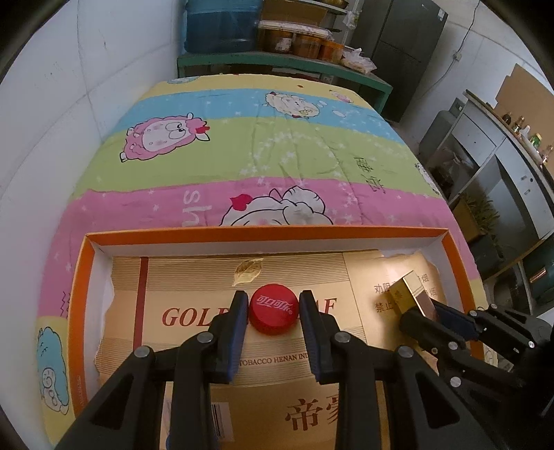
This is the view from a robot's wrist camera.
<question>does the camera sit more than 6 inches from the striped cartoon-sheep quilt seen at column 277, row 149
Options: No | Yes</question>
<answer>Yes</answer>
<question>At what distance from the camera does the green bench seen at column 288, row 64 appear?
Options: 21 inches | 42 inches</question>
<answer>21 inches</answer>
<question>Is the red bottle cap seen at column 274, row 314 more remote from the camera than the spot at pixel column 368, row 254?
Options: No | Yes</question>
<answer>No</answer>
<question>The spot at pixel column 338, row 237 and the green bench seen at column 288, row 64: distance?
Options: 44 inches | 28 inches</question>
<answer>28 inches</answer>
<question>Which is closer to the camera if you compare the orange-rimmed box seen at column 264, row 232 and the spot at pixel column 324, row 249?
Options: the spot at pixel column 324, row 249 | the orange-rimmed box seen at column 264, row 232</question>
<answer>the orange-rimmed box seen at column 264, row 232</answer>
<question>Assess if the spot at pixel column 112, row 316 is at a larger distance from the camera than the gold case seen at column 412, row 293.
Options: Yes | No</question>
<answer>No</answer>
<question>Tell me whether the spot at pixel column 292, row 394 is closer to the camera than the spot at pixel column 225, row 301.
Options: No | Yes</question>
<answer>Yes</answer>
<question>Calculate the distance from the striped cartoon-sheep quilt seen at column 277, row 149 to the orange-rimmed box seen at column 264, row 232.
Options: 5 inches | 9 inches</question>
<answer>5 inches</answer>
